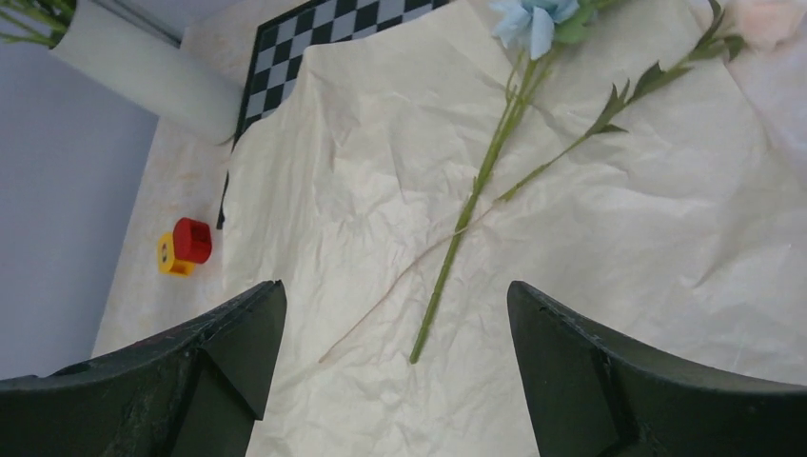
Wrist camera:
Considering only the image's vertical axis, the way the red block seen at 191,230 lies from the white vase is down.
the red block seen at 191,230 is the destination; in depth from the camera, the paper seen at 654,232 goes farther
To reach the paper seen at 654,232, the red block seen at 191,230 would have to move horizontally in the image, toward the right.
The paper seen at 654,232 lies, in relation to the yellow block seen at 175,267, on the right side of it in the image.
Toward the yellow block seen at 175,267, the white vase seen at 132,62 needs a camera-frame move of 6 millimeters to the right, 247 millimeters down and 82 millimeters forward.
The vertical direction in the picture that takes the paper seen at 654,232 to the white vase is up.
